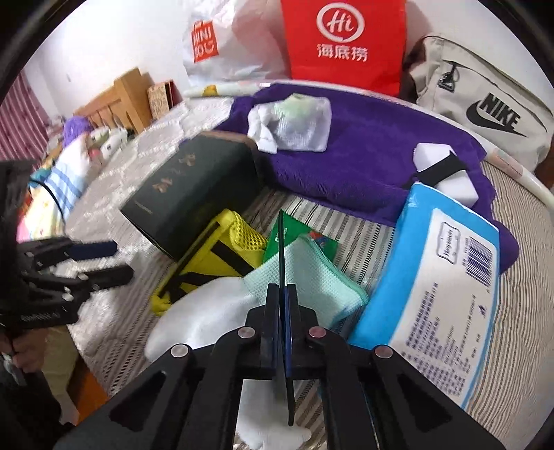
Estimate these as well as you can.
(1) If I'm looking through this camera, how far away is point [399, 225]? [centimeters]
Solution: 14.3
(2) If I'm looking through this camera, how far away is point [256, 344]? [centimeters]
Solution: 7.7
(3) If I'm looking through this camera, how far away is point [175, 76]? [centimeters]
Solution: 56.4
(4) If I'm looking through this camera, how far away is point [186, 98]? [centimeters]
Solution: 43.1
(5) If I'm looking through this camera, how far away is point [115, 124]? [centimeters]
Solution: 86.0
